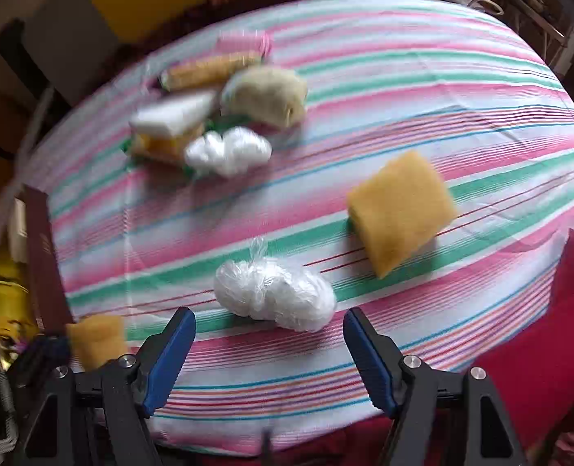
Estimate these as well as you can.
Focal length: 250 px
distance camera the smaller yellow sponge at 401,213 Roughly 0.138 meters
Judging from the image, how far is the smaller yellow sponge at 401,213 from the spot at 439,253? Roughly 0.058 meters
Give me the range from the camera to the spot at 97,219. Roughly 0.221 meters
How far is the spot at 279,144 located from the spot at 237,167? Roughly 0.048 meters
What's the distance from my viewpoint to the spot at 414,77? Roughly 0.207 meters
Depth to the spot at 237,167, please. Roughly 0.182 meters
